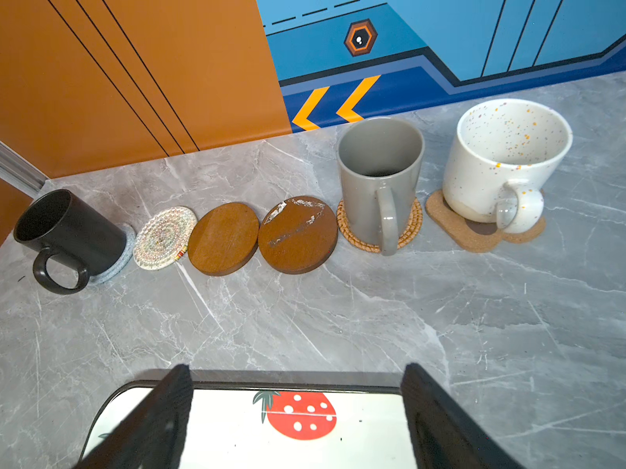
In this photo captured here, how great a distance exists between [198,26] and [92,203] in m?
0.365

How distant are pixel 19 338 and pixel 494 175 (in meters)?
0.626

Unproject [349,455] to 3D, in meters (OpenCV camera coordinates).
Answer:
(0.030, 0.178, 0.235)

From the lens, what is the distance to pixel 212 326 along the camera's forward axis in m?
0.318

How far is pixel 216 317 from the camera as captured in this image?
323 millimetres

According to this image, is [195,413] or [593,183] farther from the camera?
[593,183]

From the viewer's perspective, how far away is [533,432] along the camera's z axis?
8.88 inches

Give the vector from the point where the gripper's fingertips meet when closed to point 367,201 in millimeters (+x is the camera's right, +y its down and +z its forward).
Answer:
(58, -78, 161)

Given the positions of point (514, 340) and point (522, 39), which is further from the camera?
point (522, 39)

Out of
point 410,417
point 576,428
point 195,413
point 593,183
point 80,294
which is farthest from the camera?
point 80,294

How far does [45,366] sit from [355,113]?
1.908 feet

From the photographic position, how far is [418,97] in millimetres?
456

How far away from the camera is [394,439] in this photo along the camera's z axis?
234 mm

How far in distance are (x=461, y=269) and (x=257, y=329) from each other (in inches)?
9.39

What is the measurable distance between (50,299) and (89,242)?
0.131 metres

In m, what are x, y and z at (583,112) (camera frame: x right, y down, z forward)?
(0.370, -0.158, 0.377)

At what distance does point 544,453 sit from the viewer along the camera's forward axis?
0.219 meters

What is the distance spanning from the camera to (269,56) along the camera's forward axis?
397 millimetres

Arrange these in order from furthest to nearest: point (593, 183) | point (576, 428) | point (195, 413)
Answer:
point (593, 183) > point (195, 413) > point (576, 428)

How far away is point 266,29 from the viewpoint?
370mm

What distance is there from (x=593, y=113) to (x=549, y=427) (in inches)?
15.14

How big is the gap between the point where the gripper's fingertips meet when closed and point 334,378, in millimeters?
195

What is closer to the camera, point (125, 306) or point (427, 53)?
point (125, 306)

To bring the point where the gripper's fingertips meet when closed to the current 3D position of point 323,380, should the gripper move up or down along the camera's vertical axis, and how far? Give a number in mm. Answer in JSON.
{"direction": "down", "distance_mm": 89}

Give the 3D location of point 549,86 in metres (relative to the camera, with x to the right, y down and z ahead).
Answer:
(0.357, -0.210, 0.412)

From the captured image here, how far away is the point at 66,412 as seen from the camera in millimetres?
298

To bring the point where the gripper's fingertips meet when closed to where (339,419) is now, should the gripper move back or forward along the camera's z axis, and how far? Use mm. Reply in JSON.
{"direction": "forward", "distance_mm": 152}
